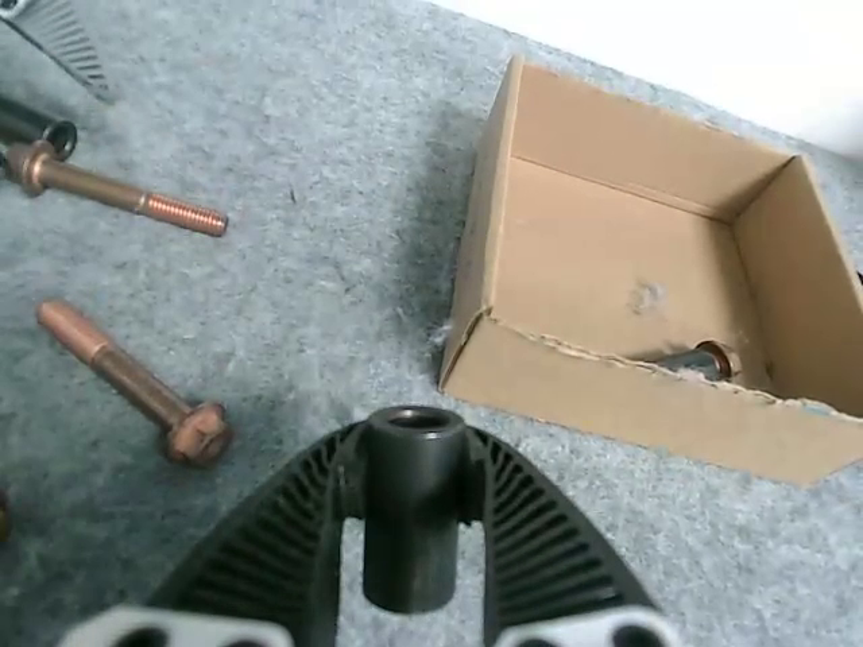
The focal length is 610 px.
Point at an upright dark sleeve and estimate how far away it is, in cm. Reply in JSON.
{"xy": [411, 511], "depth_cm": 10.6}
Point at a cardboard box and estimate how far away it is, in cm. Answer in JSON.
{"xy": [635, 419], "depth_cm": 21.2}
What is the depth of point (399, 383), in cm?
21.5
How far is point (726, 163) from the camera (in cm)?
30.2
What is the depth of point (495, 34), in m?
0.391
